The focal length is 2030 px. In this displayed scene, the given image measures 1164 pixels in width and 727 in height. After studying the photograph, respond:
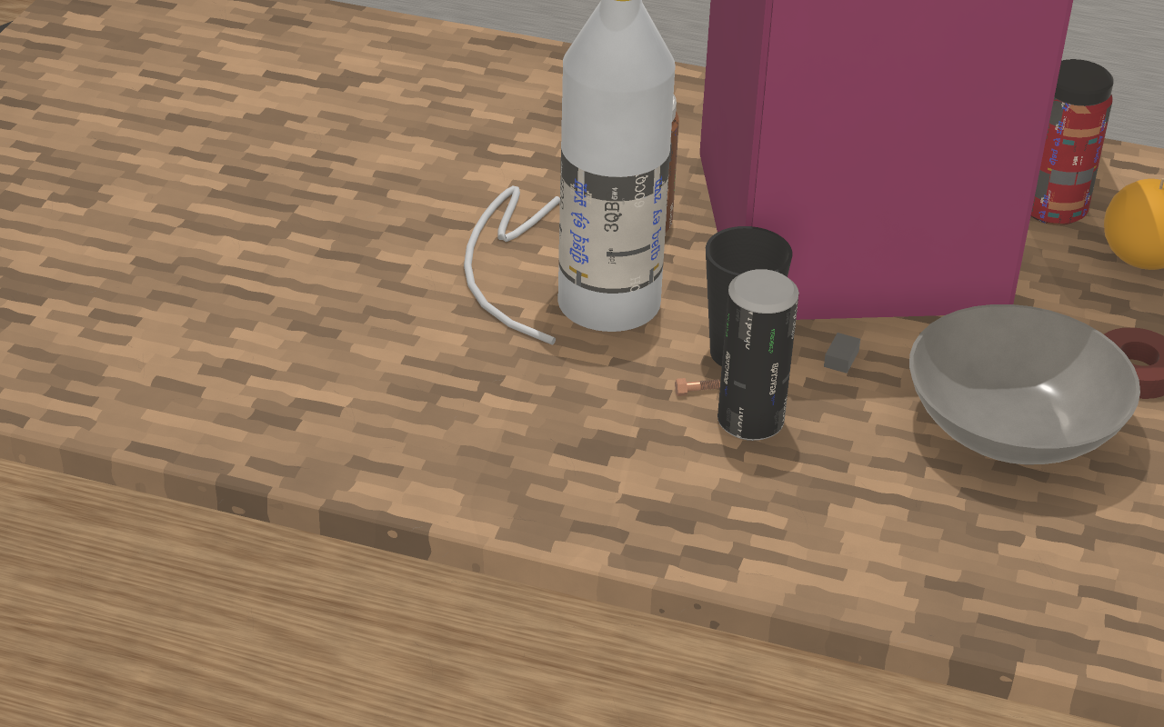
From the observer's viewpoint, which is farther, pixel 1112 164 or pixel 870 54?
pixel 1112 164

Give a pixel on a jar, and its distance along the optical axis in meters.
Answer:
(1073, 143), 1.779 meters

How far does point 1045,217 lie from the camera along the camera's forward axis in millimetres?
1832

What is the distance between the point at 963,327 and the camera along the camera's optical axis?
65.05 inches

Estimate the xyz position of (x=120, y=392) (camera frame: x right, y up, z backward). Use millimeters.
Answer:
(-369, -23, -1626)

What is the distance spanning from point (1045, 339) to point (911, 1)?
30.8 centimetres

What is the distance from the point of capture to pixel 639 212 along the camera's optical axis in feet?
5.36

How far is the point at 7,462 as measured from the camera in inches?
114.69

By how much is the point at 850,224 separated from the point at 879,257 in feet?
0.14

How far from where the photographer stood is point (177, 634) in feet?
8.72

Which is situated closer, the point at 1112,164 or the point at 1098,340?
the point at 1098,340

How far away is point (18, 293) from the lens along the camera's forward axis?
1.72 meters

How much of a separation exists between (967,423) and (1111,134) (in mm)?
772

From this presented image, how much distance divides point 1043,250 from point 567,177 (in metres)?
0.46

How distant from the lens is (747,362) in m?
1.55

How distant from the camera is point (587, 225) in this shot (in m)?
1.64

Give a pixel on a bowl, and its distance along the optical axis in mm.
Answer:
[1023,383], 1654 mm

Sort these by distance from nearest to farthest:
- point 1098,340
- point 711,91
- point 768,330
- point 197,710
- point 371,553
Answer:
1. point 768,330
2. point 1098,340
3. point 711,91
4. point 197,710
5. point 371,553

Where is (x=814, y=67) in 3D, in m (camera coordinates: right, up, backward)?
(0.179, 0.228, -1.567)
